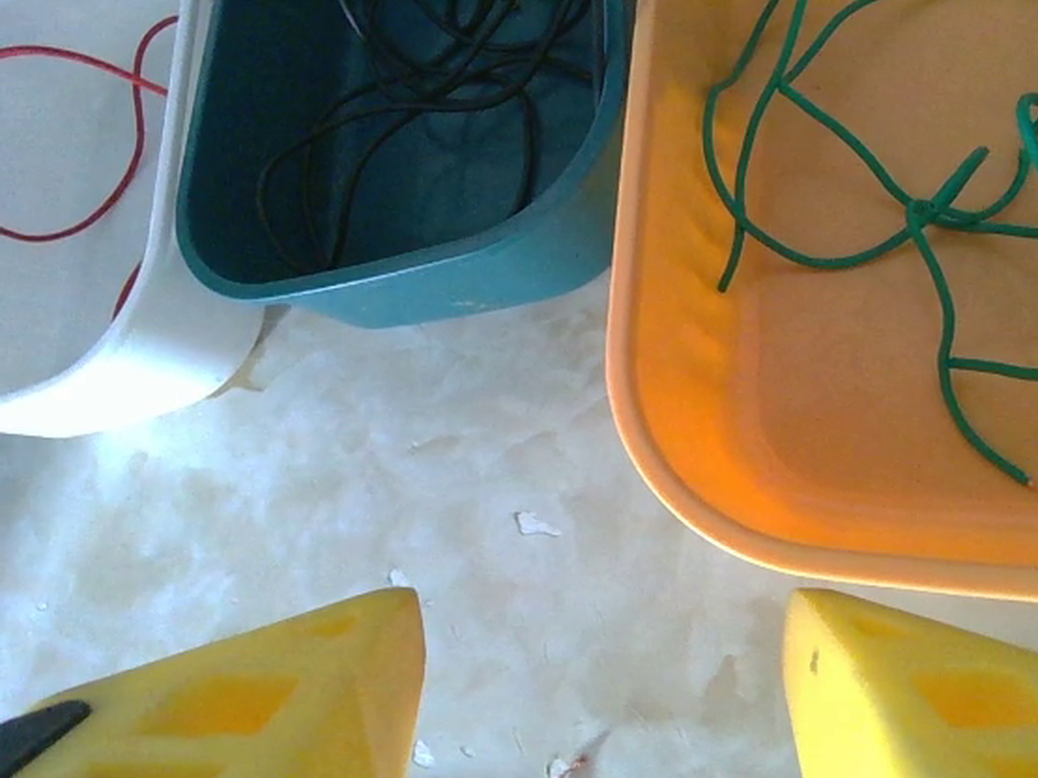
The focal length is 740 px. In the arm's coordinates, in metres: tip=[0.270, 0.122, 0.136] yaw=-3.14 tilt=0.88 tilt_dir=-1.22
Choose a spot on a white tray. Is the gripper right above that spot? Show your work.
White tray: at (85, 369)
Going straight down, the gripper lands at: (774, 625)
Error right in the image ~ -0.208 m
Error up in the image ~ 0.079 m
Image right, in the arm's axes = (cos(yaw), sin(yaw)) = (cos(-3.14), sin(-3.14)) = (-1.000, -0.002)
Image up, in the arm's axes = (-sin(yaw), cos(yaw)) = (0.002, -1.000)
Move = error right * image right + error up * image up = -0.208 * (-1.000, -0.002) + 0.079 * (0.002, -1.000) = (0.208, -0.079) m
Target = tip + move = (0.270, 0.122) + (0.208, -0.079) = (0.478, 0.043) m
Length of the move = sqrt(0.208**2 + (-0.079)**2) = 0.222 m
Lined up (within 0.02 m)? 0.222 >= 0.02, so no
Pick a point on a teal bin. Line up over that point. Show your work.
Teal bin: at (259, 79)
Going straight down, the gripper lands at: (774, 625)
Error right in the image ~ -0.175 m
Error up in the image ~ 0.201 m
Image right, in the arm's axes = (cos(yaw), sin(yaw)) = (cos(-3.14), sin(-3.14)) = (-1.000, -0.002)
Image up, in the arm's axes = (-sin(yaw), cos(yaw)) = (0.002, -1.000)
Move = error right * image right + error up * image up = -0.175 * (-1.000, -0.002) + 0.201 * (0.002, -1.000) = (0.175, -0.201) m
Target = tip + move = (0.270, 0.122) + (0.175, -0.201) = (0.445, -0.079) m
Length of the move = sqrt(0.175**2 + (-0.201)**2) = 0.267 m
Lined up already (within 0.02 m)? 0.267 >= 0.02, so no
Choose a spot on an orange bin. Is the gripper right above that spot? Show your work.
Orange bin: at (782, 416)
Going straight down, the gripper lands at: (774, 625)
Error right in the image ~ 0.008 m
Error up in the image ~ 0.058 m
Image right, in the arm's axes = (cos(yaw), sin(yaw)) = (cos(-3.14), sin(-3.14)) = (-1.000, -0.002)
Image up, in the arm's axes = (-sin(yaw), cos(yaw)) = (0.002, -1.000)
Move = error right * image right + error up * image up = 0.008 * (-1.000, -0.002) + 0.058 * (0.002, -1.000) = (-0.008, -0.058) m
Target = tip + move = (0.270, 0.122) + (-0.008, -0.058) = (0.262, 0.064) m
Length of the move = sqrt((-0.008)**2 + (-0.058)**2) = 0.059 m
Lined up (within 0.02 m)? 0.059 >= 0.02, so no
